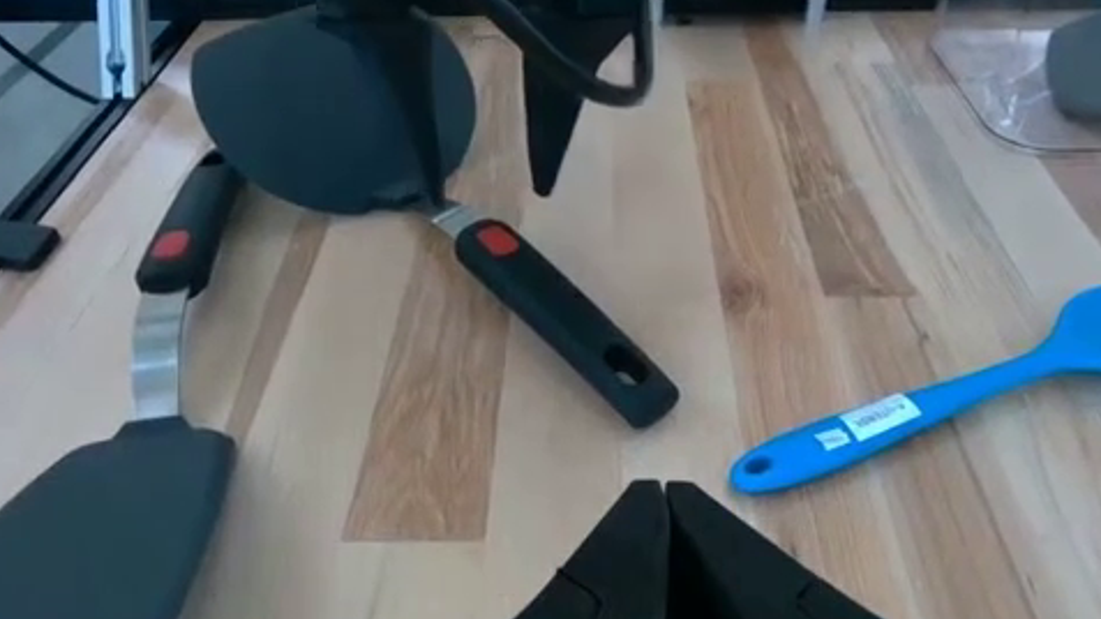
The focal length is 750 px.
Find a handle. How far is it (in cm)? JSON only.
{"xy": [174, 269], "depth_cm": 28.8}
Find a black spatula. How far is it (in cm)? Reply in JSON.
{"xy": [42, 613], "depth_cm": 18.9}
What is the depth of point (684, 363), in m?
0.289
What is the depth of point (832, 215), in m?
0.351
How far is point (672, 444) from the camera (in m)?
0.263
